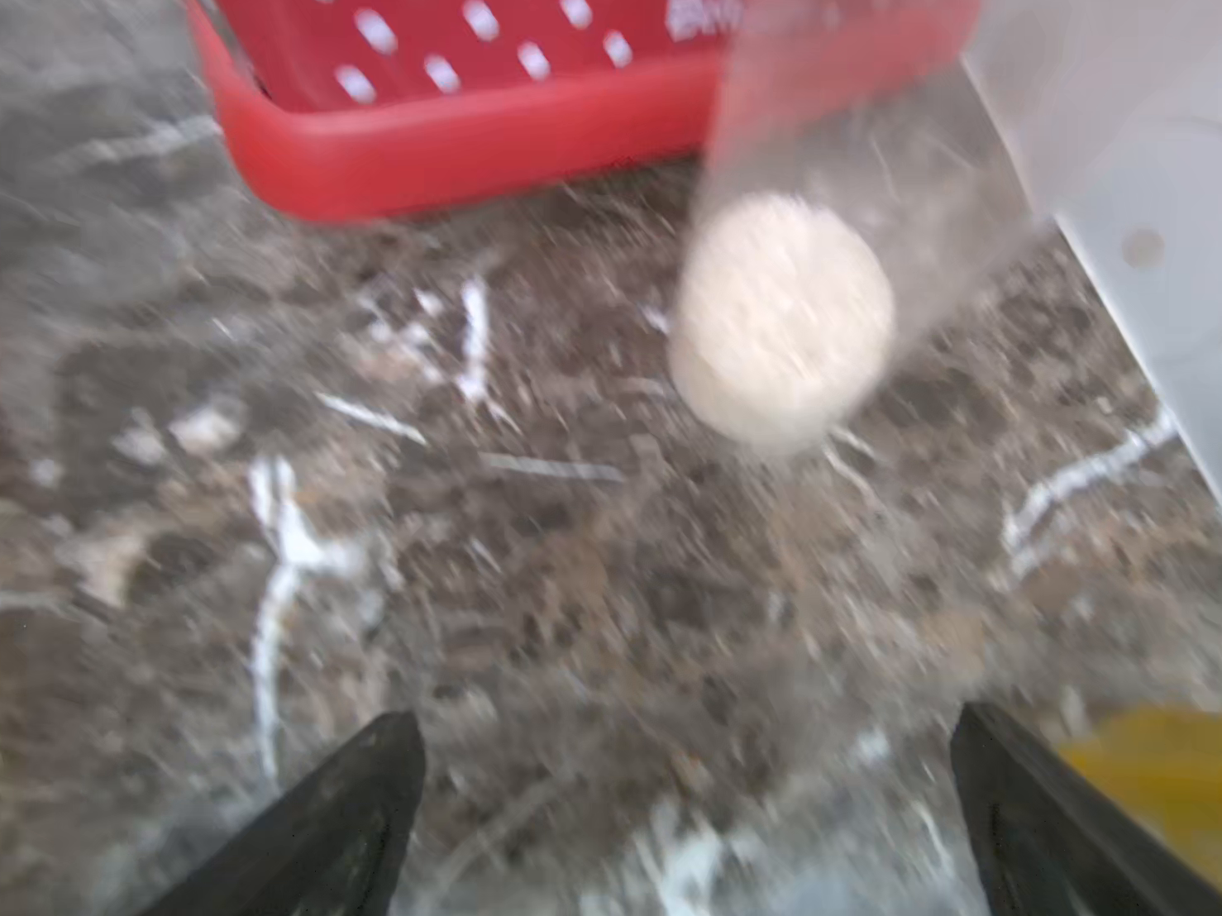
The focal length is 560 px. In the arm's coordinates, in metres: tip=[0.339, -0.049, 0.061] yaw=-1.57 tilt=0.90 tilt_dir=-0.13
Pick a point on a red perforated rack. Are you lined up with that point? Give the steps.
Red perforated rack: pixel (497, 59)
Going straight down, the gripper lands at: (657, 722)
Gap right in the image ≈ -0.052 m
Gap up in the image ≈ 0.144 m
Image right, in the arm's axes = (cos(yaw), sin(yaw)) = (cos(-1.57), sin(-1.57)) = (0.001, -1.000)
Image up, in the arm's axes = (-sin(yaw), cos(yaw)) = (1.000, 0.001)
Move = gap right × image right + gap up × image up = -0.052 × (0.001, -1.000) + 0.144 × (1.000, 0.001) = (0.144, 0.052) m
Goal = tip + move = (0.339, -0.049) + (0.144, 0.052) = (0.483, 0.003) m
Length of the move = √(0.144² + 0.052²) = 0.153 m
Lined up (within 0.02 m)? 0.153 ≥ 0.02, so no
